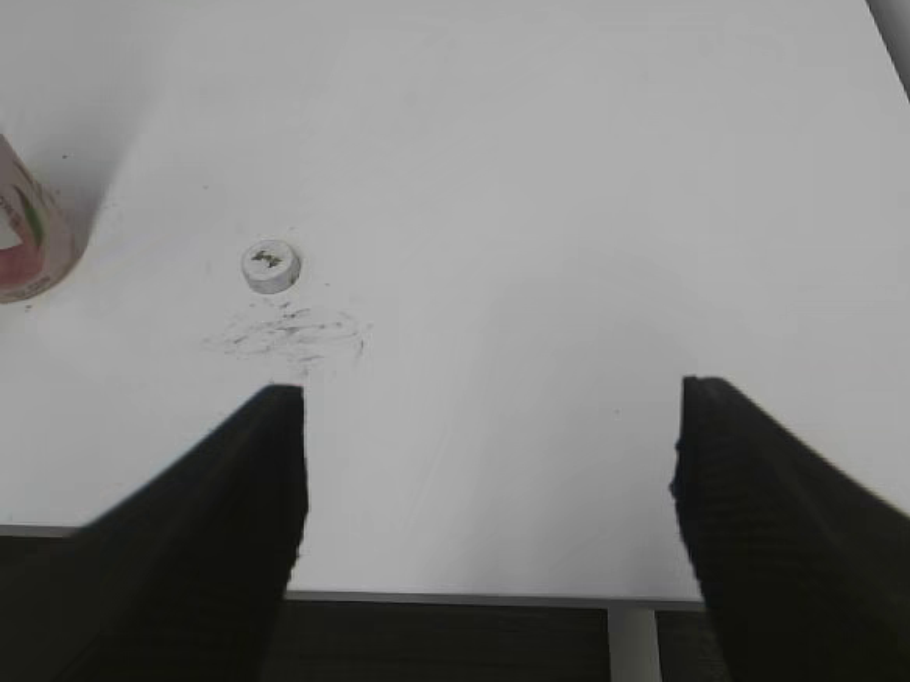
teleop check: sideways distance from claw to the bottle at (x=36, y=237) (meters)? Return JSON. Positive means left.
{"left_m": 0.238}

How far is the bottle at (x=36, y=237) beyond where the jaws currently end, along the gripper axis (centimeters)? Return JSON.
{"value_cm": 28.8}

